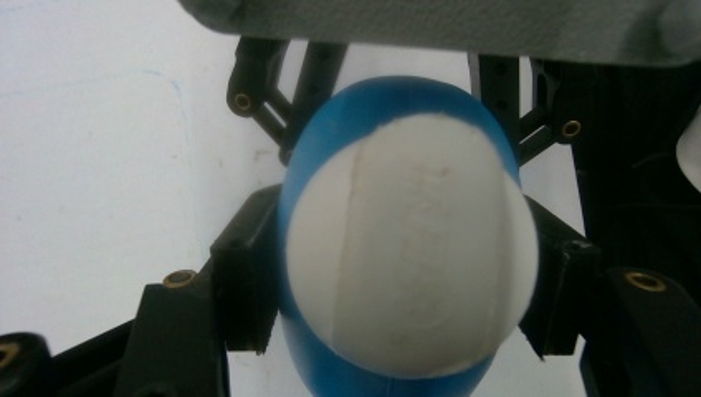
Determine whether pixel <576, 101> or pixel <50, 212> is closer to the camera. pixel <576, 101>
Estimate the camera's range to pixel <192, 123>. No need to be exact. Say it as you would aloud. twenty-nine centimetres
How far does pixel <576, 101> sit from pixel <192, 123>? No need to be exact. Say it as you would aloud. twenty-seven centimetres
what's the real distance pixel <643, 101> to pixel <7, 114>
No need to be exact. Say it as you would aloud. fifty-eight centimetres
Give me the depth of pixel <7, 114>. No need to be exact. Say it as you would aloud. thirty centimetres
